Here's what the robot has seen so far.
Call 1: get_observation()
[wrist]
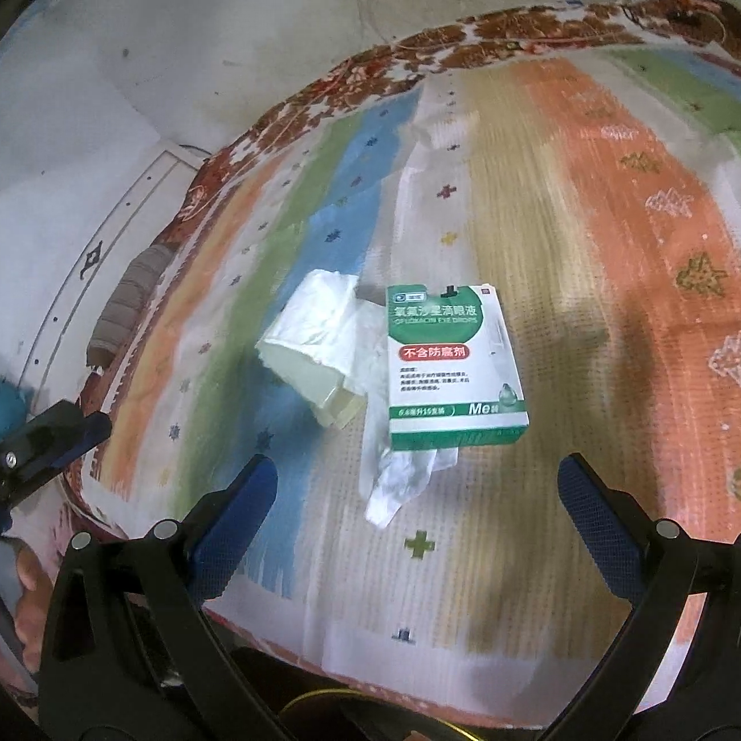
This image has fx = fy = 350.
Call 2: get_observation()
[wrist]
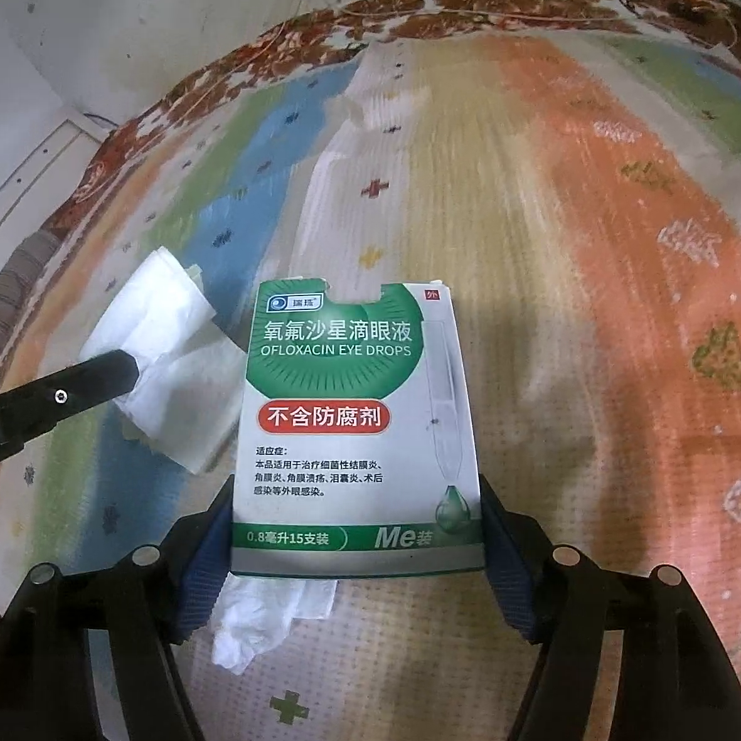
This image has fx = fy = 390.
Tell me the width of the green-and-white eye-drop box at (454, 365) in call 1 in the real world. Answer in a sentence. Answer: My estimate is 70 mm.
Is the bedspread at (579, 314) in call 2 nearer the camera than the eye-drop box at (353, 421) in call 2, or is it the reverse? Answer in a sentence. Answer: The closer one is the eye-drop box.
